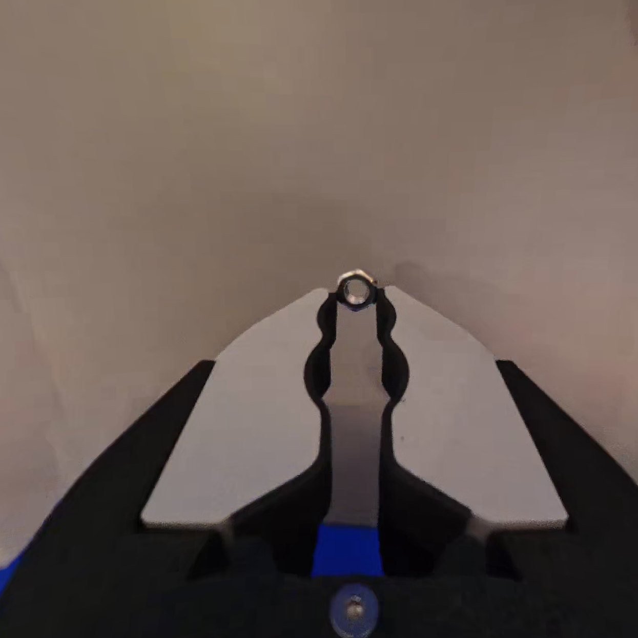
Okay, the small silver hex nut seen at [355, 290] versus the grey table seen at [348, 71]: which one's closer to the camera?
Answer:
The small silver hex nut, by the look of it.
So how far away from us is the spot at [93, 314] in this picture? Use m.
Answer:
Estimated at 0.231m.
depth check: the spot at [223, 487] beyond the spot at [93, 425]? Write 1 for yes and 0 for no.
Answer:
0
How far back from the lens is the spot at [172, 324]? Use m.
Answer:
Depth: 0.225m.
When you look at this photo, can you tell me which of the two, the spot at [394, 175] or the spot at [605, 510], is positioned farther away from the camera that took it?
Answer:
My answer is the spot at [394, 175].
How far off is the spot at [605, 510] from the small silver hex nut seen at [355, 290]? Use m.
Answer:
Just about 0.093m.
